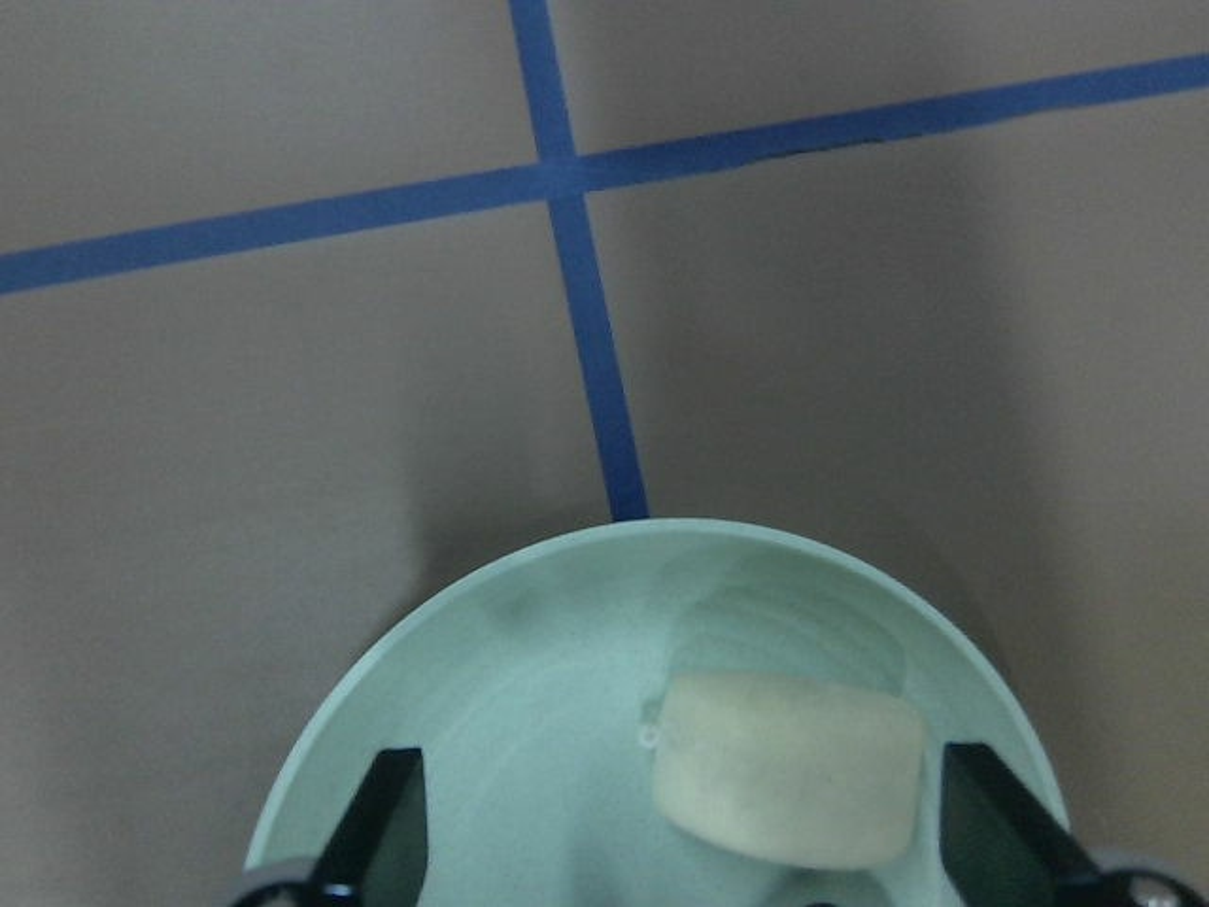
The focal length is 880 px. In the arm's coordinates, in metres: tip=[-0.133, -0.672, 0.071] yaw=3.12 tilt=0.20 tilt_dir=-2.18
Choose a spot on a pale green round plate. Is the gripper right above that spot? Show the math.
Pale green round plate: at (526, 675)
Where the gripper would land: (632, 693)
Error right in the image: about -0.027 m
Error up in the image: about 0.005 m
Image right, in the arm's axes = (cos(yaw), sin(yaw)) = (cos(3.12), sin(3.12)) = (-1.000, 0.022)
Image up, in the arm's axes = (-sin(yaw), cos(yaw)) = (-0.022, -1.000)
Move = error right * image right + error up * image up = -0.027 * (-1.000, 0.022) + 0.005 * (-0.022, -1.000) = (0.027, -0.006) m
New position = tip + move = (-0.133, -0.672) + (0.027, -0.006) = (-0.106, -0.678) m
Length of the move = sqrt(0.027^2 + (-0.006)^2) = 0.028 m
Lined up (within 0.02 m)? 0.028 >= 0.02, so no
